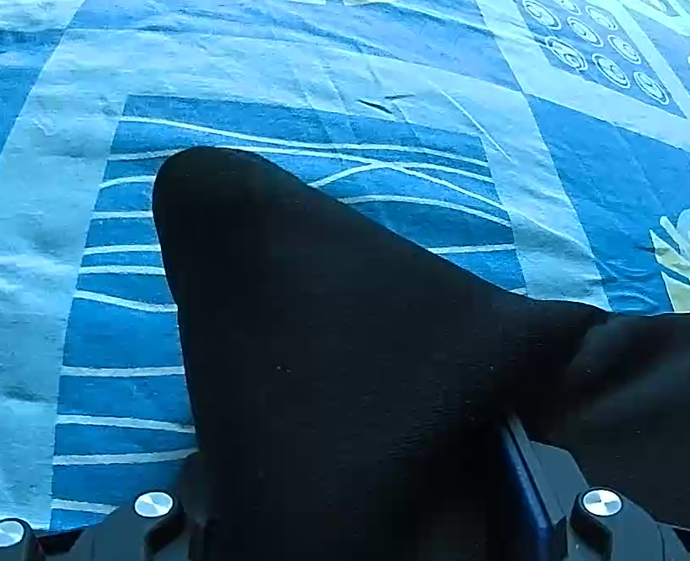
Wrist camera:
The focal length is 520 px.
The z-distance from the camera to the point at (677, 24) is 48.1 cm.
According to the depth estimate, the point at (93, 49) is 17.7 cm from the camera.
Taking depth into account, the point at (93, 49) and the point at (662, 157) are 30.9 cm apart.
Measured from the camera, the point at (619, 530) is 6.6 cm away.
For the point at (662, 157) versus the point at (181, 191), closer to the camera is the point at (181, 191).
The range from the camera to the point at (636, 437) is 13.6 cm.
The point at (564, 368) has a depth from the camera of 13.6 cm.
